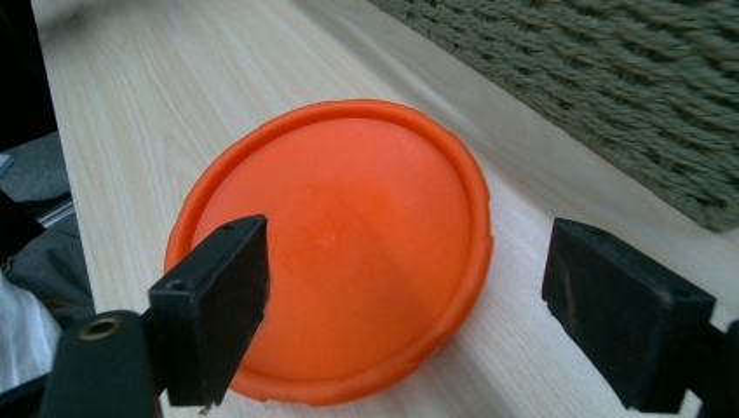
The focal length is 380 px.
the spot at (661, 80) vs the spot at (583, 314), which is further away
Answer: the spot at (661, 80)
the spot at (544, 42) vs the spot at (142, 103), which is further away
Answer: the spot at (142, 103)
the spot at (379, 316) vs the plate near (349, 235), which is further away
Answer: the plate near (349, 235)
From where this photo was taken, how far away is the spot at (166, 183) (centimetres)?
Answer: about 23.5 centimetres
Any idea how far the plate near (349, 235) is from the spot at (583, 314) (centimetres)?
Answer: about 11.4 centimetres
What distance separates the spot at (105, 161) from the camera (centimetres)?
Answer: about 25.9 centimetres
Distance between the spot at (544, 42) and the spot at (142, 103) please
I need it in centimetres.
Answer: about 27.6 centimetres
